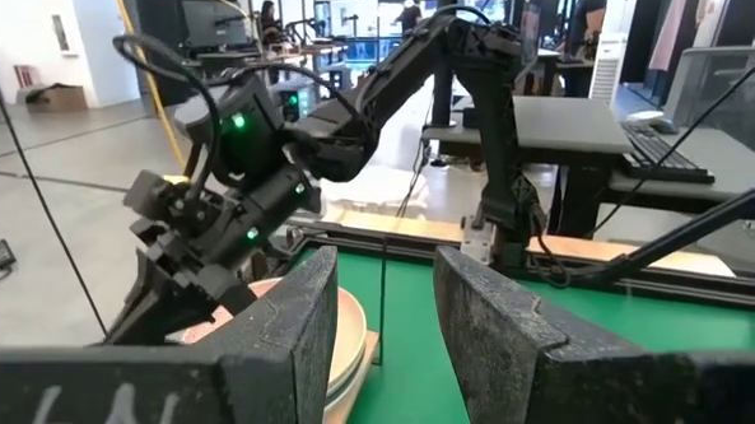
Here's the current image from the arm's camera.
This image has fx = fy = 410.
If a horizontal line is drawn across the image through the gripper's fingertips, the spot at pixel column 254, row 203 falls above it.
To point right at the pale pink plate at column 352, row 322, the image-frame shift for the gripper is down.
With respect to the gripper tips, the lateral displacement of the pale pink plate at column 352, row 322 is 1.0 cm to the left.
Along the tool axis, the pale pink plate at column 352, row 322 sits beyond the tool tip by 26.7 cm.
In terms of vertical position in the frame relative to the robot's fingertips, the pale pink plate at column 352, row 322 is further down.
